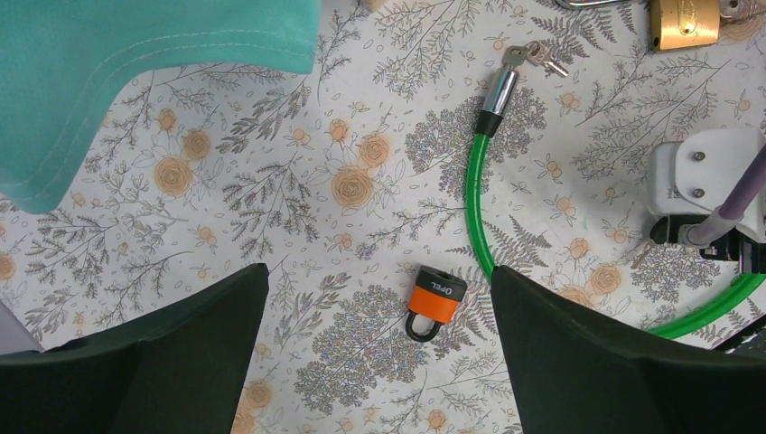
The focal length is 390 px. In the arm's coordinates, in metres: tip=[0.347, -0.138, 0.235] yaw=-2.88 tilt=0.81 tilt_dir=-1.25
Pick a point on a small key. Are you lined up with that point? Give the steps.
Small key: pixel (538, 51)
Going straight down, the gripper lands at: (398, 226)
Gap right in the picture ≈ 0.126 m
Gap up in the picture ≈ 0.158 m
Picture right, in the arm's axes = (cos(yaw), sin(yaw)) = (cos(-2.88), sin(-2.88)) = (-0.966, -0.259)
Picture up, in the arm's axes = (-sin(yaw), cos(yaw)) = (0.259, -0.966)
Move = gap right × picture right + gap up × picture up = 0.126 × (-0.966, -0.259) + 0.158 × (0.259, -0.966) = (-0.081, -0.185) m
Target = tip + move = (0.347, -0.138) + (-0.081, -0.185) = (0.266, -0.323) m
Distance to move = √((-0.081)² + (-0.185)²) = 0.202 m
Lined up (within 0.02 m)? 0.202 ≥ 0.02, so no
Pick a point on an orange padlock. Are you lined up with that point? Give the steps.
Orange padlock: pixel (440, 287)
Going straight down, the gripper lands at: (398, 226)
Gap right in the picture ≈ 0.039 m
Gap up in the picture ≈ -0.054 m
Picture right, in the arm's axes = (cos(yaw), sin(yaw)) = (cos(-2.88), sin(-2.88)) = (-0.966, -0.259)
Picture up, in the arm's axes = (-sin(yaw), cos(yaw)) = (0.259, -0.966)
Move = gap right × picture right + gap up × picture up = 0.039 × (-0.966, -0.259) + (-0.054) × (0.259, -0.966) = (-0.052, 0.042) m
Target = tip + move = (0.347, -0.138) + (-0.052, 0.042) = (0.295, -0.096) m
Distance to move = √((-0.052)² + 0.042²) = 0.067 m
Lined up (within 0.02 m)? 0.067 ≥ 0.02, so no
